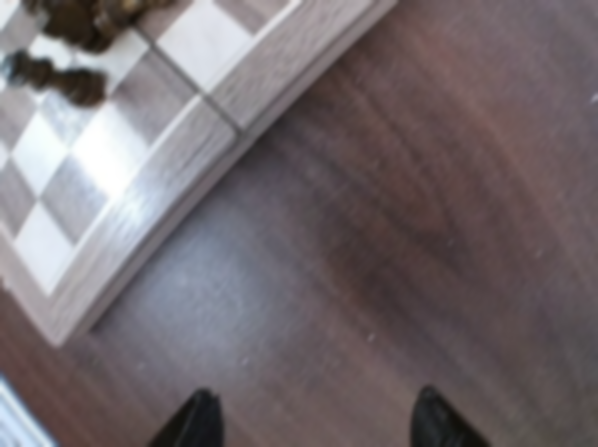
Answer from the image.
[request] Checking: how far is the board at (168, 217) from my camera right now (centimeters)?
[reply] 14.5 cm
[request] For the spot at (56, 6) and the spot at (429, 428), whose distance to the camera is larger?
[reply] the spot at (56, 6)
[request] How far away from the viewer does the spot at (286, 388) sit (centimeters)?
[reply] 17.3 cm
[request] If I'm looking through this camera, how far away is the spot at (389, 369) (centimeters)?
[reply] 16.7 cm
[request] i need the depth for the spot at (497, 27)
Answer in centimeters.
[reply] 14.3 cm
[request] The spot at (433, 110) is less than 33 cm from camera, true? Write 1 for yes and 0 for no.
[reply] 1
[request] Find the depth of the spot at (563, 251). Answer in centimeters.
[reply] 15.2 cm
